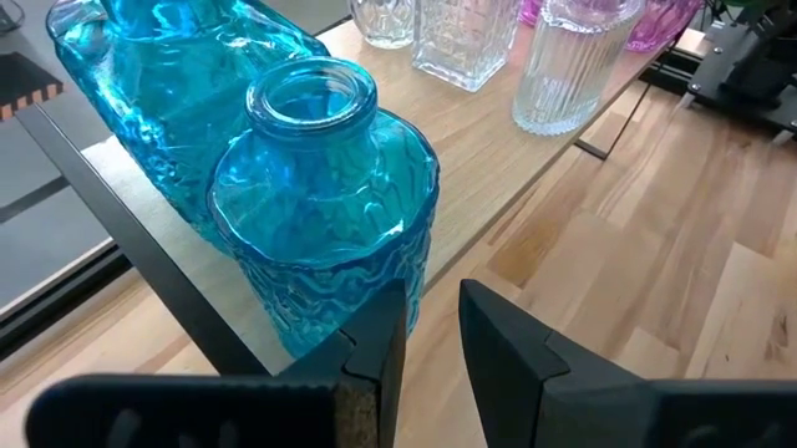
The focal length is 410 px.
<question>Operator question: how far should I jog the arm left/right and up/down to center on the big teal vase at (321, 197) in centimeters? Answer in JSON. Positive means right and down.</question>
<answer>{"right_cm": -3.1, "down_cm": -2.7}</answer>
<question>How far sideways, vertically and forward or back is the ribbed pink vase at (660, 20) from the tool tip in centimeters? Answer in JSON. Count right and down and forward as positive.</question>
<answer>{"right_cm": 16.9, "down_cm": -9.6, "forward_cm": 21.3}</answer>
<question>Report the distance the big teal vase at (321, 197) lies ahead of the fingertips along the gripper's heading. Answer in centimeters. Answer in JSON.</question>
<answer>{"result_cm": 0.6}</answer>
